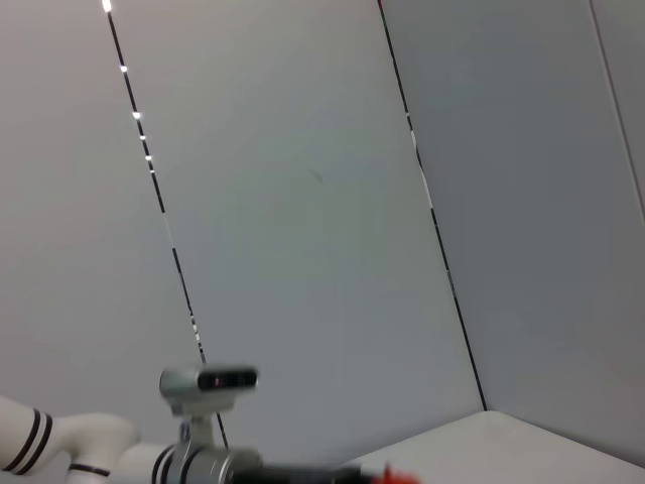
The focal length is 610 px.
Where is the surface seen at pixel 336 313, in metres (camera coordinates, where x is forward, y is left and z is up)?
(0.917, -0.010, -0.105)

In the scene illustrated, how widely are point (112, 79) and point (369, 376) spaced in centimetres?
56.5

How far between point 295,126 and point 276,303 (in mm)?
265

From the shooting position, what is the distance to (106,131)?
84.1cm

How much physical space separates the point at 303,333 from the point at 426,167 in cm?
31.8

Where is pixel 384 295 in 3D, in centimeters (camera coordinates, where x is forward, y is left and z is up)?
(93.9, -8.5, -8.1)

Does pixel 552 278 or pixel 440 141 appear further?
pixel 440 141

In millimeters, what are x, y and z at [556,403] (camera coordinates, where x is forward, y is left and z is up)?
(800, -296, -209)

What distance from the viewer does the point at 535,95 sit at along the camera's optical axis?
2.271 feet

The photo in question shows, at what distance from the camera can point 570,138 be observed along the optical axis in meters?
0.658

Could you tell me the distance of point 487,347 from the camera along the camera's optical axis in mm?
919

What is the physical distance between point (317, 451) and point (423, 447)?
6.07 inches

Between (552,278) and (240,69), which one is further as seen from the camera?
(240,69)

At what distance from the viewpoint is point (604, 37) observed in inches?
23.11

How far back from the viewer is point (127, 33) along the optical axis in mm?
857

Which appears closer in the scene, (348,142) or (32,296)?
(32,296)

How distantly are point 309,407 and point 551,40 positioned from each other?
58.3 centimetres

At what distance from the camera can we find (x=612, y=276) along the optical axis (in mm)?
653

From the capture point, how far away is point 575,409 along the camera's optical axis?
2.512 feet

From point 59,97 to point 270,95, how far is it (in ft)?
0.941

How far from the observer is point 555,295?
29.36 inches
